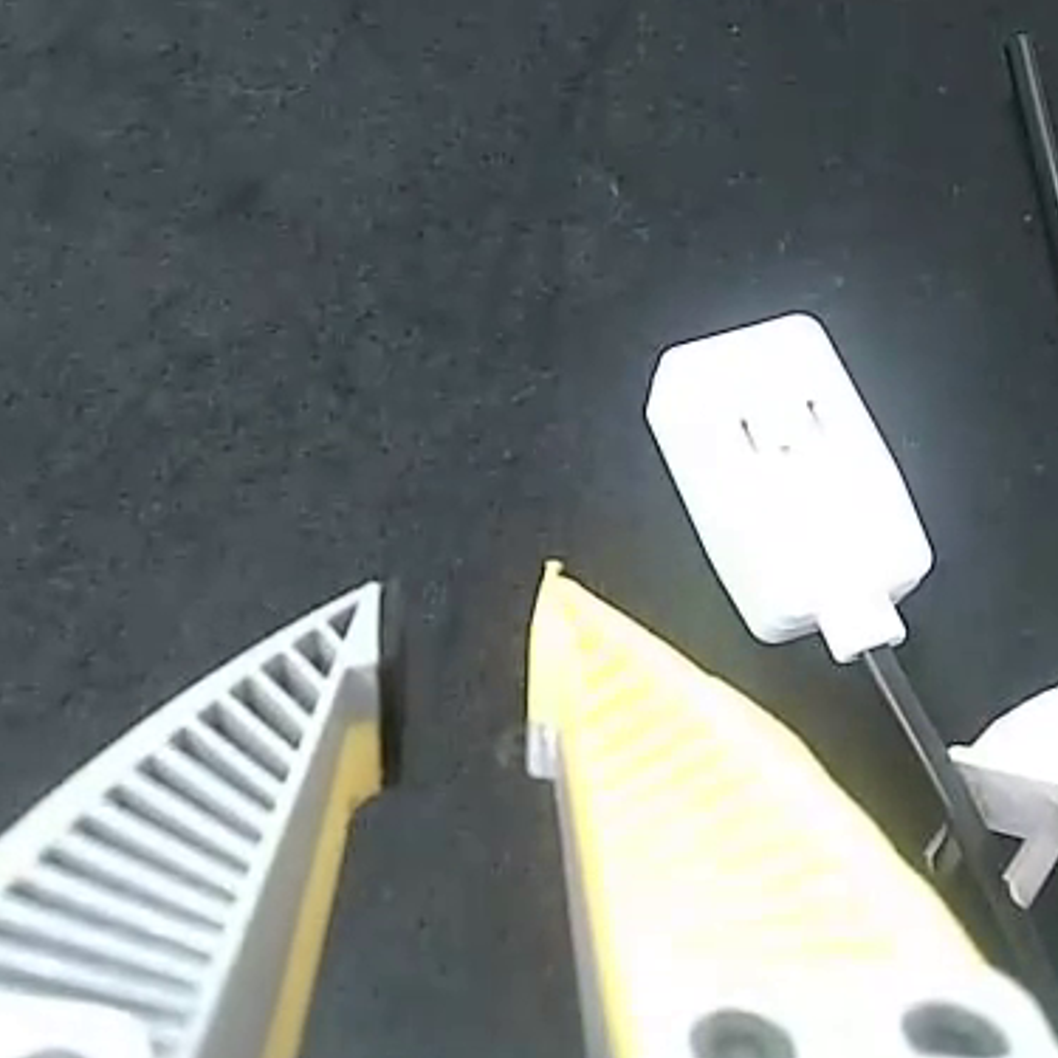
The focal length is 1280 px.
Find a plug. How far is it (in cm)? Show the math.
Pixel: (782, 466)
Edge pixels: (722, 334), (866, 650)
Size in the image = sqrt((866 - 722)^2 + (650 - 334)^2) = 347 px
Real size: about 5.5 cm
Depth = focal length * real size / size in the image = 1280 * 5.5 / 347 = 20.3 cm
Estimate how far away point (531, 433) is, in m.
0.228
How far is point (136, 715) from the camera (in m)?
0.204
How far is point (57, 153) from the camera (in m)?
0.255
